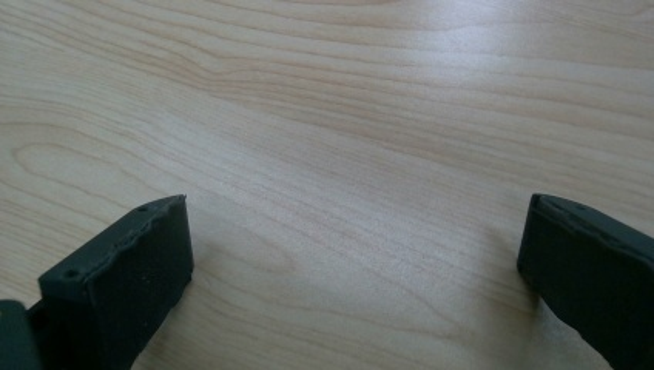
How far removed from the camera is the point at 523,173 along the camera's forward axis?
0.11 metres

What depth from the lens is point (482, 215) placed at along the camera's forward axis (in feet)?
0.34

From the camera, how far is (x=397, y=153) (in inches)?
4.47

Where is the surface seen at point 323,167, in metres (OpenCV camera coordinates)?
(-0.001, -0.006, 0.111)

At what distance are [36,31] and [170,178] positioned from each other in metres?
0.10

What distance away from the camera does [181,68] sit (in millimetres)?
131

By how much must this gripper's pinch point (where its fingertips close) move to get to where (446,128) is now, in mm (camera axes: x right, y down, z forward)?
(34, -26, 6)

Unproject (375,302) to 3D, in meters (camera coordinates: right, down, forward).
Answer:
(0.014, 0.033, 0.093)

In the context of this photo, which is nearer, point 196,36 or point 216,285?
point 216,285

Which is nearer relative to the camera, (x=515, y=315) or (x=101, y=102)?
(x=515, y=315)

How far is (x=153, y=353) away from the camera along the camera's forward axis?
8.8 centimetres

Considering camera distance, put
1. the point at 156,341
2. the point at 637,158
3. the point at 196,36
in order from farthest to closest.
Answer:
the point at 196,36, the point at 637,158, the point at 156,341

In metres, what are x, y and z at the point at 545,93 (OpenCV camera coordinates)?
(0.082, -0.034, 0.125)

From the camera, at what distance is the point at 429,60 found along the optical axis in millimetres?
132

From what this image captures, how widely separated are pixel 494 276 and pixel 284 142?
0.08 m

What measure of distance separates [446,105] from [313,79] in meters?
0.05

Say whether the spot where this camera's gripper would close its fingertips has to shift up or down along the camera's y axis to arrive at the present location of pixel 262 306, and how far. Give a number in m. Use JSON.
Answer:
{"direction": "down", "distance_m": 0.027}

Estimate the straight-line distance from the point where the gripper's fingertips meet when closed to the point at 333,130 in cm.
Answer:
2.7

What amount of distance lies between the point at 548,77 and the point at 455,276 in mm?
89

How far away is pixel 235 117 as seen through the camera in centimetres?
12.1

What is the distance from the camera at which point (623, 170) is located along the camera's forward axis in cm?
11.1

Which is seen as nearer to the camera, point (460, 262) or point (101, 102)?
point (460, 262)

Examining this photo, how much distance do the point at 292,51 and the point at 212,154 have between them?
0.05m

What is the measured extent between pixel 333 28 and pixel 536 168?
0.10m

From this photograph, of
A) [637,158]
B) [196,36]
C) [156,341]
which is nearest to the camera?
[156,341]

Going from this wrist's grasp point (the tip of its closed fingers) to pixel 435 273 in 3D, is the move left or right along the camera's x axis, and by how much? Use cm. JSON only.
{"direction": "right", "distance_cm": 2.3}

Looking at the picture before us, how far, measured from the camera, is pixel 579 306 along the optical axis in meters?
0.07
